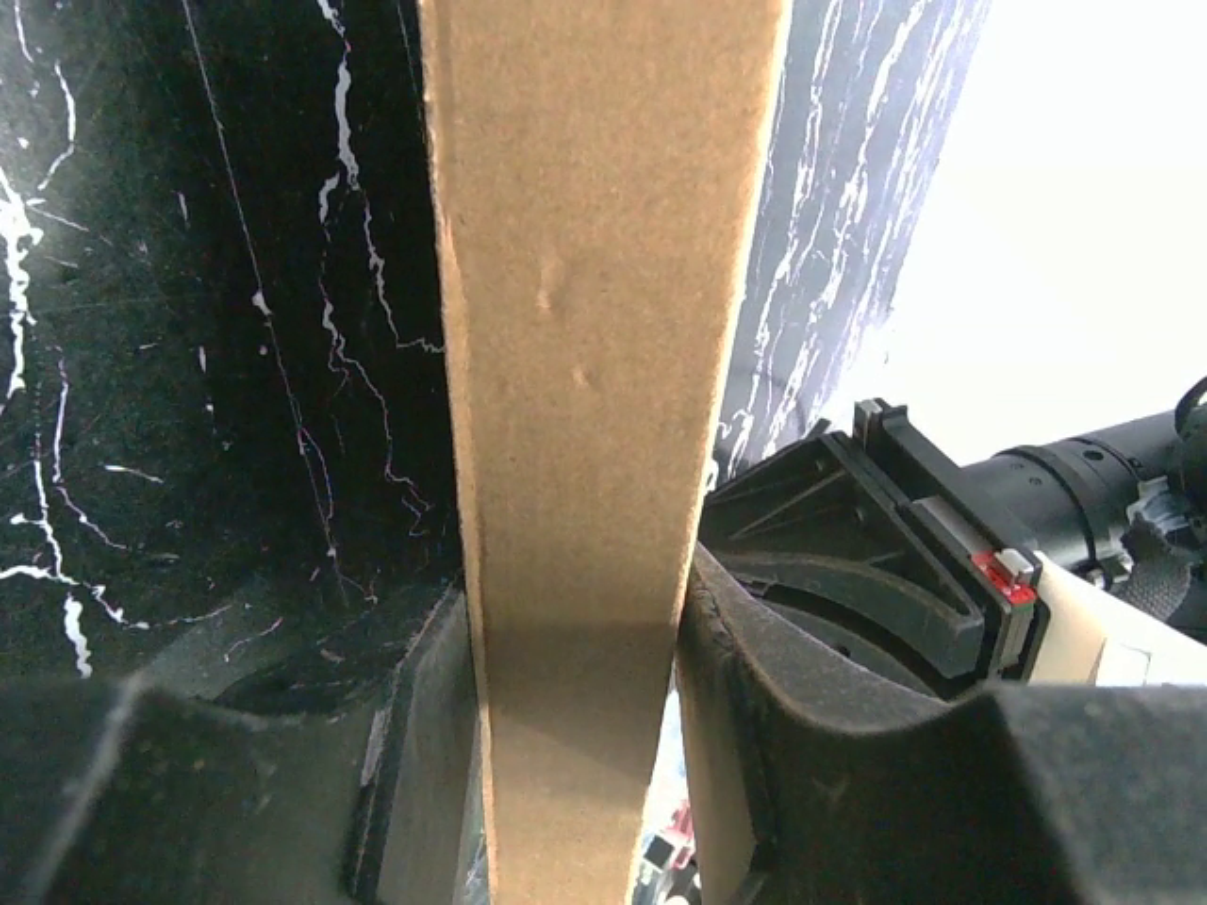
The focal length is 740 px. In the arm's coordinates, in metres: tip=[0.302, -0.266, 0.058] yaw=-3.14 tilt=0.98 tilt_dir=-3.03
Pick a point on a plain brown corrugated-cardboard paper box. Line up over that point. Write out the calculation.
Plain brown corrugated-cardboard paper box: pixel (596, 131)
Where the gripper would land: (417, 461)
Offset right in the picture ~ -0.017 m (as if seen from straight overhead; perspective puts the point's pixel right of the landing spot)
Offset up in the picture ~ 0.091 m
Picture right, in the arm's axes = (cos(yaw), sin(yaw)) = (cos(-3.14), sin(-3.14)) = (-1.000, -0.002)
Picture up, in the arm's axes = (-sin(yaw), cos(yaw)) = (0.002, -1.000)
Move = offset right * picture right + offset up * picture up = -0.017 * (-1.000, -0.002) + 0.091 * (0.002, -1.000) = (0.017, -0.091) m
Target = tip + move = (0.302, -0.266) + (0.017, -0.091) = (0.319, -0.357) m
Distance to move = sqrt(0.017**2 + (-0.091)**2) = 0.093 m
Lined up to begin with (within 0.02 m)? 0.093 >= 0.02, so no
